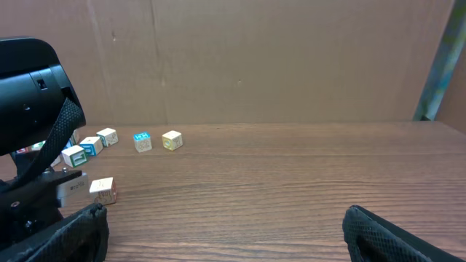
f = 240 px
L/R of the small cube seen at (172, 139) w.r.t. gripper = left
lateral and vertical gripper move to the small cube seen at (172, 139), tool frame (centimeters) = left by 12.7, down by 15.5
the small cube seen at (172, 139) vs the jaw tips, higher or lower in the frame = higher
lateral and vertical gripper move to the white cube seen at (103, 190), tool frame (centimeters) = left by 19.1, down by 15.5
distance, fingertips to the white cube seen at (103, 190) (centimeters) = 32.2
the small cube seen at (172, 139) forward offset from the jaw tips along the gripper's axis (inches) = 14.8
